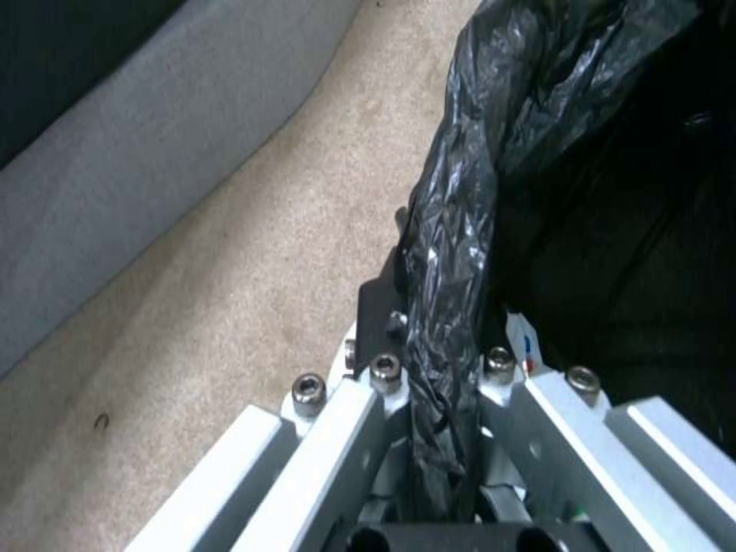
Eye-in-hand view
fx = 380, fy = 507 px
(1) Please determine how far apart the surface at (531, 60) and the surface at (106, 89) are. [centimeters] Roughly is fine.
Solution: 42 cm
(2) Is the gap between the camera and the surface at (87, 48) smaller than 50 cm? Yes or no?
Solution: yes
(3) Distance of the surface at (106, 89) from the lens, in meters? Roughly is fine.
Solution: 0.37 m
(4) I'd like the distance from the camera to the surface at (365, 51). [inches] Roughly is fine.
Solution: 26 in
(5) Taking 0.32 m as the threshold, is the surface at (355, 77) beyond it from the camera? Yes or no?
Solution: yes
